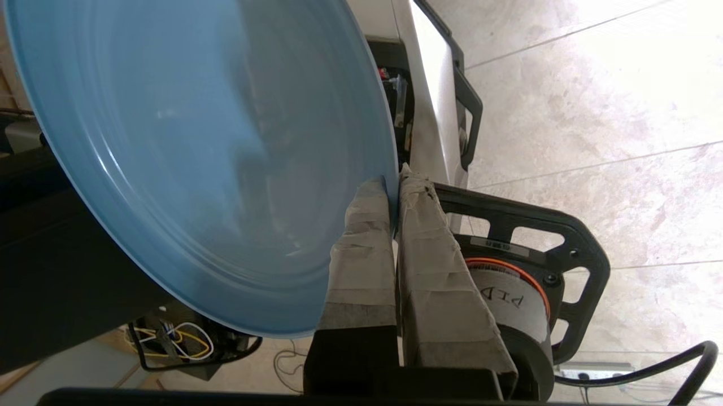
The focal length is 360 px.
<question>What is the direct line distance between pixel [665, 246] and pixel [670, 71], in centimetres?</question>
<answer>46.0</answer>
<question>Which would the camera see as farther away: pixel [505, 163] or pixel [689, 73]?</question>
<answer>pixel [505, 163]</answer>
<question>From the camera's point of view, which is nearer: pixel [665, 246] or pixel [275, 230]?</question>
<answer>pixel [275, 230]</answer>
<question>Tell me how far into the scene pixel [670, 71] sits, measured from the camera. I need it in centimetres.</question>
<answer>77.7</answer>
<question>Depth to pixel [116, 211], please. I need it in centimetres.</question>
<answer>21.4</answer>
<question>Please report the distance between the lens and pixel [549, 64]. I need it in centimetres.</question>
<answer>84.8</answer>
